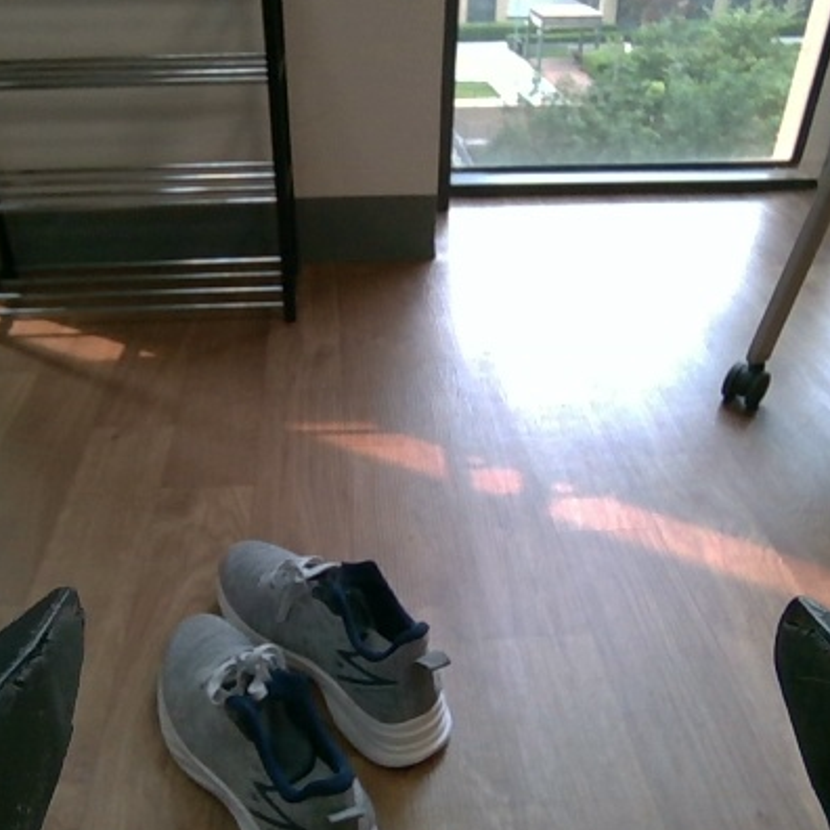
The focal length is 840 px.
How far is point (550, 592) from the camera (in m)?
0.801
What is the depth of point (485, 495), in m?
0.927
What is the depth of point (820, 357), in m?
1.203
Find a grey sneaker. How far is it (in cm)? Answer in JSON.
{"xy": [332, 615], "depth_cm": 65.8}
